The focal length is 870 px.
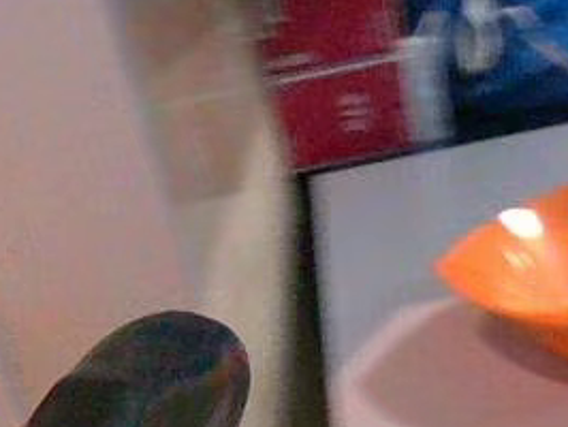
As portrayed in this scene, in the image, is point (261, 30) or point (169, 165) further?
point (261, 30)

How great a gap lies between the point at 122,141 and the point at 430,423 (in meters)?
0.20

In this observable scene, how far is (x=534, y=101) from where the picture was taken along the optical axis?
982mm

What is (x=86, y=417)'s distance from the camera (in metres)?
0.07

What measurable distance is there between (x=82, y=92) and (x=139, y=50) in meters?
0.04

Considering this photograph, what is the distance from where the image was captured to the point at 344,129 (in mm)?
939

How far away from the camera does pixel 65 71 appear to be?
0.36m

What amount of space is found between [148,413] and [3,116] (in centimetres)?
31.1

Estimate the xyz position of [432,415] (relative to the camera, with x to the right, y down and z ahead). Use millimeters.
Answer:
(76, 103, 433)

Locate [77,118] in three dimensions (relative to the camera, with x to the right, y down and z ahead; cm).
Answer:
(-8.0, -3.7, 36.5)

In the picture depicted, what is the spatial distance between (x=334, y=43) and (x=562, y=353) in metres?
0.56

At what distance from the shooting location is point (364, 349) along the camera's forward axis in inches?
20.35

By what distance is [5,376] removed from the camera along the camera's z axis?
0.41 meters

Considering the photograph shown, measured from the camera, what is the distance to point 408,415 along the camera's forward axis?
0.44 m

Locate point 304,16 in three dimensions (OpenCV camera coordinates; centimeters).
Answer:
(2.4, -19.9, 91.2)

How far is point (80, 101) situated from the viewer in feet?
1.19

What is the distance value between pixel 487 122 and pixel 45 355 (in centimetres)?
69.3

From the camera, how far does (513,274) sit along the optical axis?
19.12 inches

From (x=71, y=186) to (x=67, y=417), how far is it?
12.11 inches
